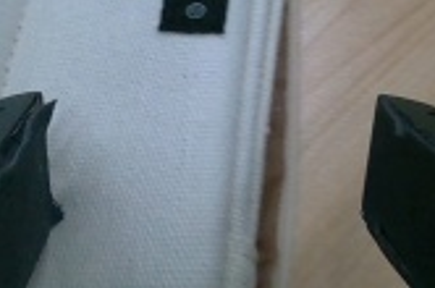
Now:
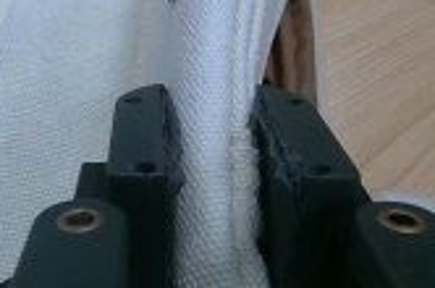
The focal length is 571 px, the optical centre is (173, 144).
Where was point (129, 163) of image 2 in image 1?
on the gripper
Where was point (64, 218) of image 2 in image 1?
on the gripper
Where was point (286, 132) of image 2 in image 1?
on the gripper
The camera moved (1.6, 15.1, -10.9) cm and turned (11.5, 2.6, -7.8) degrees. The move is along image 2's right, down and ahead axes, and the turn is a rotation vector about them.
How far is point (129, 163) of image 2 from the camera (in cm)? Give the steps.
Match in image 1: it moves with the camera, so can't triangulate
Depth: about 8.6 cm
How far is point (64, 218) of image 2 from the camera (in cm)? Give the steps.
Match in image 1: it moves with the camera, so can't triangulate
Depth: about 7.7 cm
